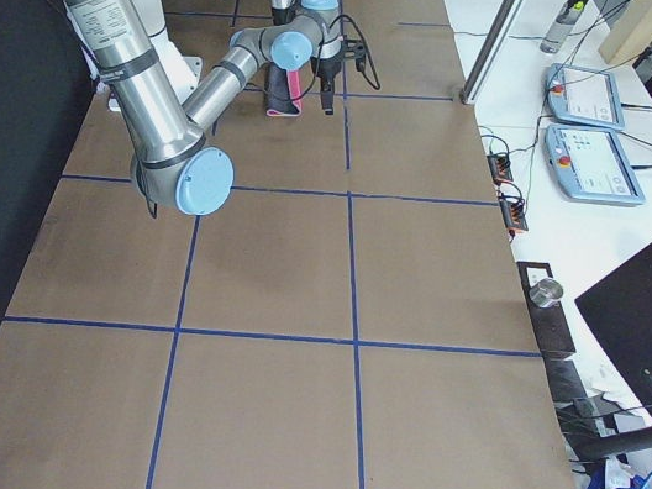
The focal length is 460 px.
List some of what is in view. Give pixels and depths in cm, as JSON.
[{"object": "grey water bottle", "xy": [571, 11], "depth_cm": 165.0}, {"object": "aluminium frame post", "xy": [511, 22], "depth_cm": 118.4}, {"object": "small metal cup", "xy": [542, 293], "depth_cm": 108.3}, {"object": "black mat strip", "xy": [555, 337], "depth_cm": 105.2}]
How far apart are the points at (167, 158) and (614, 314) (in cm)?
91.8
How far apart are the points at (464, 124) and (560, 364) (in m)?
0.707
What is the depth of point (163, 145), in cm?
72.9
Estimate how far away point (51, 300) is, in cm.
106.2
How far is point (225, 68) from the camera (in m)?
0.974
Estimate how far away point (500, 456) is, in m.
0.881
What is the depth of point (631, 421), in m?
0.984
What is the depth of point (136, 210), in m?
1.208
